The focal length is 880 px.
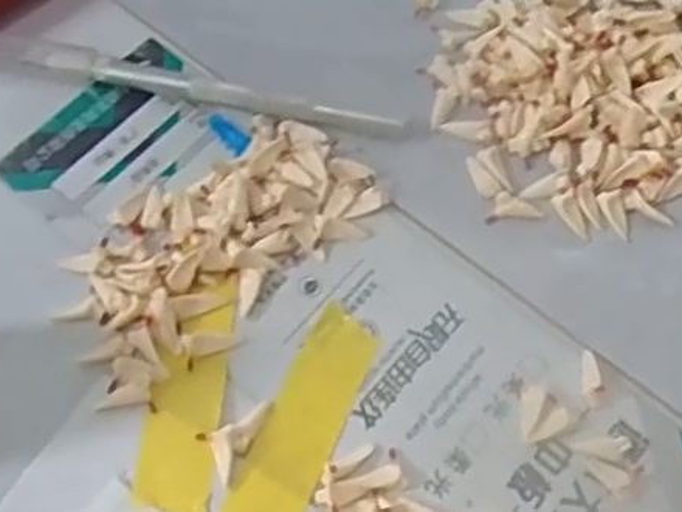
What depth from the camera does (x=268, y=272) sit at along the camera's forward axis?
10.00 inches

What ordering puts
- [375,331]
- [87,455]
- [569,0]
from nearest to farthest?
[87,455], [375,331], [569,0]

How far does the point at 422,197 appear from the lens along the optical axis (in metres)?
0.269

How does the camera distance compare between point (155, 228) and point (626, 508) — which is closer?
point (626, 508)

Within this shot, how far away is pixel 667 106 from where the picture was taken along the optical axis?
27.4cm

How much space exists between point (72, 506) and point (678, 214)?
19.2 centimetres

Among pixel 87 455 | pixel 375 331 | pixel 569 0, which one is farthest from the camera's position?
pixel 569 0

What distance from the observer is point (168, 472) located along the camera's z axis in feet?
0.737

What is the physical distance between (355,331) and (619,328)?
7.6 centimetres

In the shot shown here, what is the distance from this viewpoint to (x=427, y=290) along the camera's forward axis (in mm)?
257

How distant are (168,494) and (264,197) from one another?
0.295 feet

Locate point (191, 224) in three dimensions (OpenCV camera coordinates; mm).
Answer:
(-44, -9, 257)

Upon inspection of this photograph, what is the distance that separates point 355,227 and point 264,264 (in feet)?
0.100

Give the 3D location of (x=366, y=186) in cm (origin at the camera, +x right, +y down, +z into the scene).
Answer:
(0.8, -2.1, 26.4)

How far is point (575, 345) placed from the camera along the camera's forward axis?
0.250 metres

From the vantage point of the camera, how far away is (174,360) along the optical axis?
0.788ft

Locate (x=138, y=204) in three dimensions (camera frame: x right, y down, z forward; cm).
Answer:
(-6.0, -1.5, 26.1)

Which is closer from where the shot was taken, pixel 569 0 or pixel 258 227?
pixel 258 227

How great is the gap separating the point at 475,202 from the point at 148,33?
124 mm

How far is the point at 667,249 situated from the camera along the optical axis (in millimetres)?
262

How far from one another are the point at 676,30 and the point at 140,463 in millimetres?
218

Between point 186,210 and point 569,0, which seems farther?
point 569,0

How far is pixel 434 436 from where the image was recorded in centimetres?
23.8
